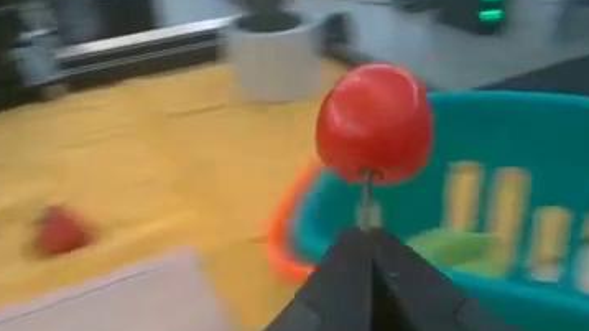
From this photo, how wide is the red cherry? (Unit: m) Just the number. 0.024
The red cherry — depth? (Unit: m) Just the number. 0.107
